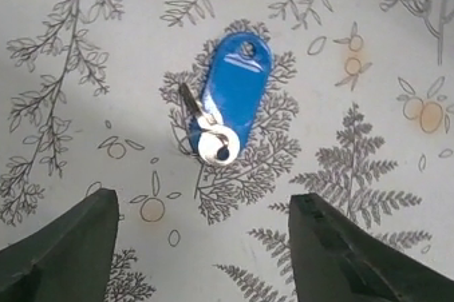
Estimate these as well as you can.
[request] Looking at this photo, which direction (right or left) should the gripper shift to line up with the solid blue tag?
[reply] Right
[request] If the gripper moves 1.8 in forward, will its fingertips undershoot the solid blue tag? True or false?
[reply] True
